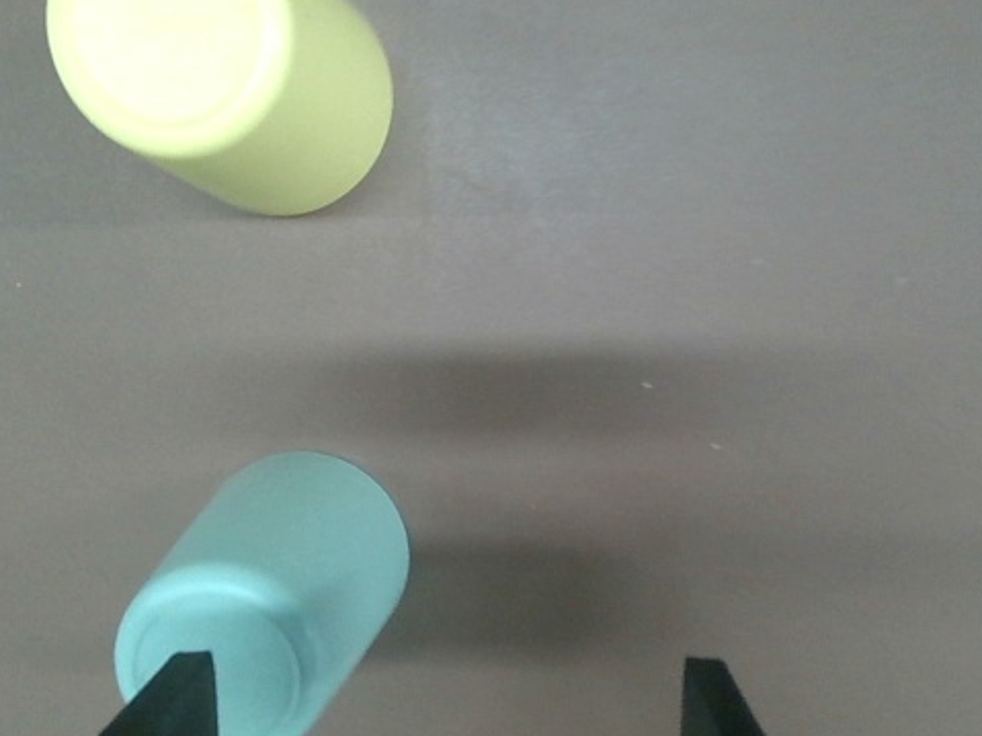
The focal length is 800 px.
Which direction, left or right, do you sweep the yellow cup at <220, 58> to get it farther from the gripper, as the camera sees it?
left
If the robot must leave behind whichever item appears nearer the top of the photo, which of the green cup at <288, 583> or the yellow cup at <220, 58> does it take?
the green cup
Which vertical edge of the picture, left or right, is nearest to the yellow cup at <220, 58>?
left
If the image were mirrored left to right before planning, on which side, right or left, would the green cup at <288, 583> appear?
right
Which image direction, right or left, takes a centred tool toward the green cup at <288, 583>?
left
